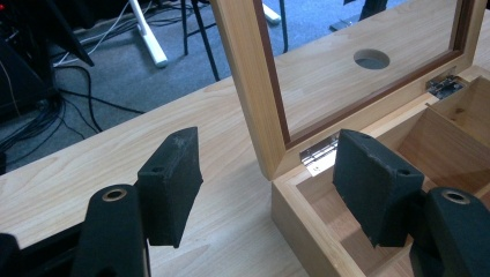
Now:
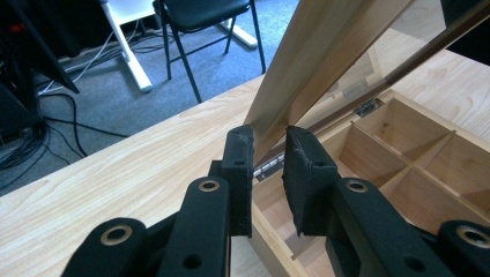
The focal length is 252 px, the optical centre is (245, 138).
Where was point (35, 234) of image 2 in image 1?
[43, 218]
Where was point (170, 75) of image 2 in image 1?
[187, 50]
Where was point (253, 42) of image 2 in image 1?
[275, 17]
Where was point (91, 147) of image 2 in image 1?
[106, 122]
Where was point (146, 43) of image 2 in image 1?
[162, 15]
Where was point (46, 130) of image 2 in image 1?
[62, 103]
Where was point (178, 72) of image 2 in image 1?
[195, 47]
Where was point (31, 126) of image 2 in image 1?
[47, 98]
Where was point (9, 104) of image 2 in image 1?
[25, 74]
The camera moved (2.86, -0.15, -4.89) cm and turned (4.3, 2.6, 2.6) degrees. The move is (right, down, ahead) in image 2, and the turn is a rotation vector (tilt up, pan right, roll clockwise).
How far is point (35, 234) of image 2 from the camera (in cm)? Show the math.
Match in image 1: (43, 218)
Lens distortion: small
With the camera's turn undone = (43, 218) rotated by (-4.3, -2.6, -2.6) degrees = (22, 253)
Disparity in y = 253 − 234 = 19 px
Pixels from centre = 253 − 138 = 115 px
Depth = (focal length × move down − pixels from centre × move ahead) ÷ disparity = (252 × (-0.15) − 115 × (-4.89)) ÷ 19 = (-37.8 − (-562.35)) ÷ 19 = 524.55 ÷ 19 = 27.6 cm
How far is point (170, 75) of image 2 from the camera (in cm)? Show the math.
Match in image 1: (187, 50)
Lens distortion: small
With the camera's turn undone = (187, 50) rotated by (-4.3, -2.6, -2.6) degrees = (173, 73)
Disparity in x = 173 − 170 = 3 px, too small to triangulate
Depth by eye ≈ 145.9 cm
